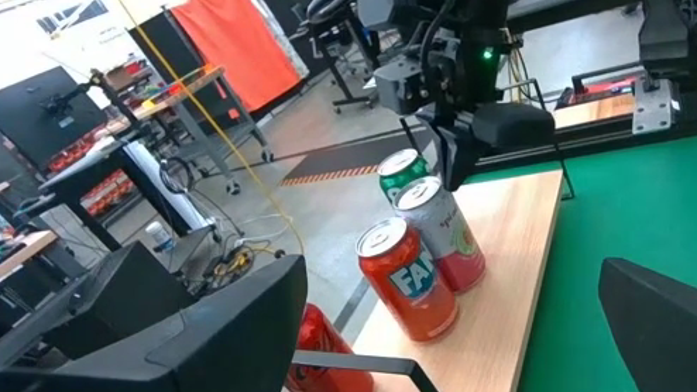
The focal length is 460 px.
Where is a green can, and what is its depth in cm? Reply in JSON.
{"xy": [401, 169], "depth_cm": 54.0}
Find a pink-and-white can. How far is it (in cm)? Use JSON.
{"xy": [426, 205], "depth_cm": 45.3}
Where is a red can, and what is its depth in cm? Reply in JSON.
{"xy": [332, 391], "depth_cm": 40.4}
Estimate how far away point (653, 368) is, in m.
0.09
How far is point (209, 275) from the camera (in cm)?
298.0
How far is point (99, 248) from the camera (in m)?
3.04
